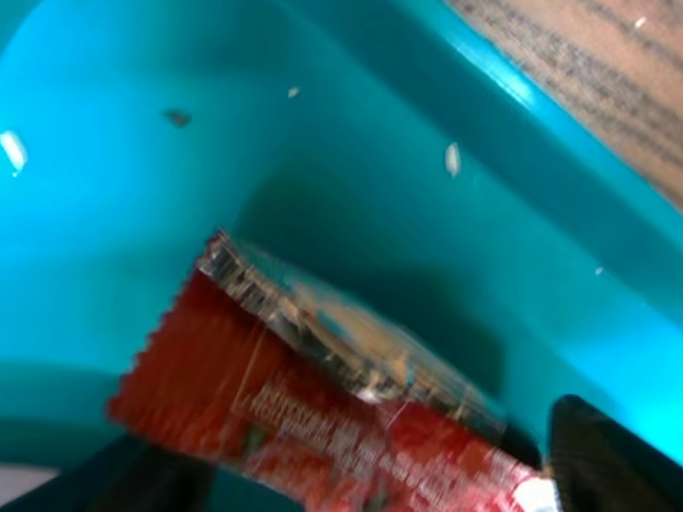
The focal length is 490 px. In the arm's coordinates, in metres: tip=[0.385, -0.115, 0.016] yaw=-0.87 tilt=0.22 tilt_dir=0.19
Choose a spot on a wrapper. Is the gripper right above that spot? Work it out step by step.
Wrapper: at (298, 394)
Where the gripper would land: (382, 415)
Error right in the image: about -0.015 m
Error up in the image: about 0.016 m
Image right, in the arm's axes = (cos(yaw), sin(yaw)) = (cos(-0.87), sin(-0.87)) = (0.645, -0.764)
Image up, in the arm's axes = (-sin(yaw), cos(yaw)) = (0.764, 0.645)
Move = error right * image right + error up * image up = -0.015 * (0.645, -0.764) + 0.016 * (0.764, 0.645) = (0.003, 0.022) m
New position = tip + move = (0.385, -0.115) + (0.003, 0.022) = (0.388, -0.093) m
Distance to move = sqrt(0.003^2 + 0.022^2) = 0.022 m
Lined up (within 0.02 m)? 0.022 >= 0.02, so no
